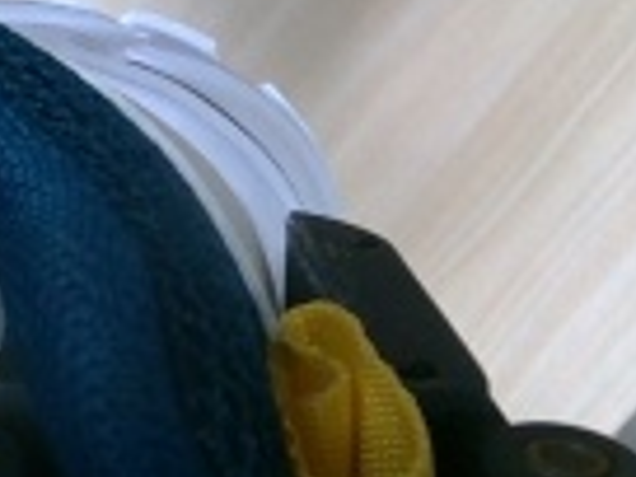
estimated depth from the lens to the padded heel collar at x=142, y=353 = 7.1 centimeters
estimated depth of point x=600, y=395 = 38.9 centimeters
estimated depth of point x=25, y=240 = 7.5 centimeters
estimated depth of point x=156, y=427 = 6.9 centimeters
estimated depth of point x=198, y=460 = 6.9 centimeters
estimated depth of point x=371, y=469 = 7.9 centimeters
